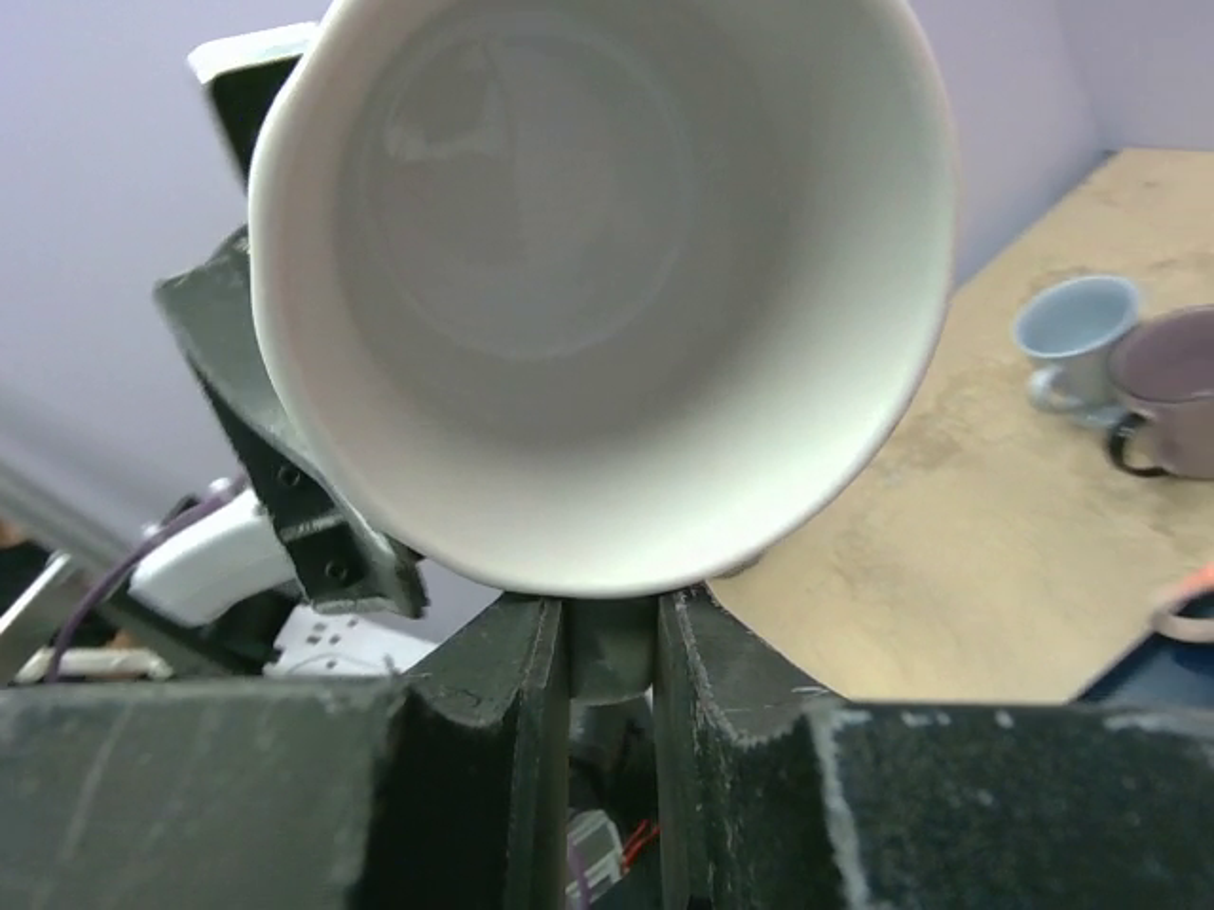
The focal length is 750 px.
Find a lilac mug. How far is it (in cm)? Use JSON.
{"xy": [1161, 368], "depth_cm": 52.3}
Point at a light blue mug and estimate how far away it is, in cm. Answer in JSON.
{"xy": [1068, 330], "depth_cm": 57.1}
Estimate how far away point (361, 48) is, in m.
0.078
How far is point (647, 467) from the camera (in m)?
0.127
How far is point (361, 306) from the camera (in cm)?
10.9
